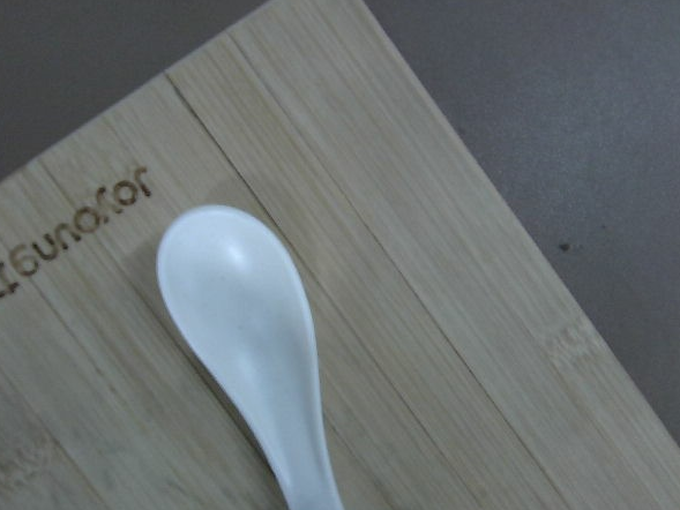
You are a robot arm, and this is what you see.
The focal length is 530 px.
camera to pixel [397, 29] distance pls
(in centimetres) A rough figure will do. 18 cm
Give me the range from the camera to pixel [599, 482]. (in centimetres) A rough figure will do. 17 cm
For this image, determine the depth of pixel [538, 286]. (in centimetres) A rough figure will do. 17 cm
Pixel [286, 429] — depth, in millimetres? 154 mm
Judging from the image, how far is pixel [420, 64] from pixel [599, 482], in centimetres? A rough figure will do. 15 cm
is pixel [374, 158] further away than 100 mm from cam yes
